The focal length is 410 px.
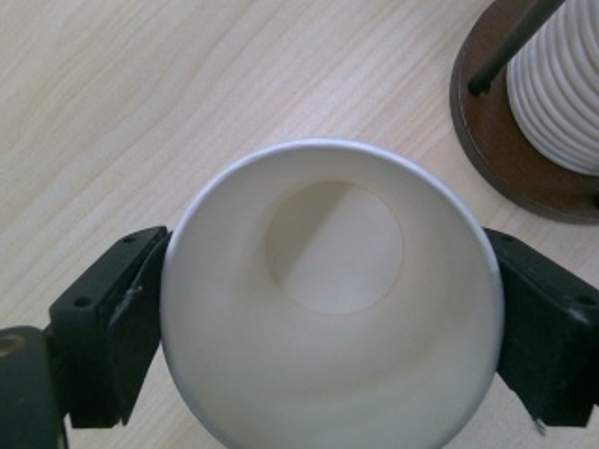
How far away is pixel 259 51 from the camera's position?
18.1cm

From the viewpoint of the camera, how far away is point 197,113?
0.18 m

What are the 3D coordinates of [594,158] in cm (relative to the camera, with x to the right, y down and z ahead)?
(10.3, -2.3, 14.8)

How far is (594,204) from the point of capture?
0.16 metres

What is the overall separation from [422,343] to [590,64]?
0.10 metres

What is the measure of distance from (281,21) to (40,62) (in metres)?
0.11

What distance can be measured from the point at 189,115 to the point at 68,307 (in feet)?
0.43

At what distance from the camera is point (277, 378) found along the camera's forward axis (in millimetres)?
94

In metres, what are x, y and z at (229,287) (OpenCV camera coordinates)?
(-0.018, 0.016, 0.101)

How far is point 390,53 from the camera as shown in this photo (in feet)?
0.59

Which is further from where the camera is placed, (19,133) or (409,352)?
(19,133)

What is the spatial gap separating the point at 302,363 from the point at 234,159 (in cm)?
10.3

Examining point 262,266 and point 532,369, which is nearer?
point 532,369

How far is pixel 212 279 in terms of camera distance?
96 mm

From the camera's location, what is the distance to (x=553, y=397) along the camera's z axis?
0.07 metres

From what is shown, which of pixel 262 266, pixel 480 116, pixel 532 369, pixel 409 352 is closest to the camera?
pixel 532 369

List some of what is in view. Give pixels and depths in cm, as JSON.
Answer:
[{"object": "single white paper cup", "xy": [336, 373], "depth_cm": 9.5}]

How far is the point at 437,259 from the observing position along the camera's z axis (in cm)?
9.5
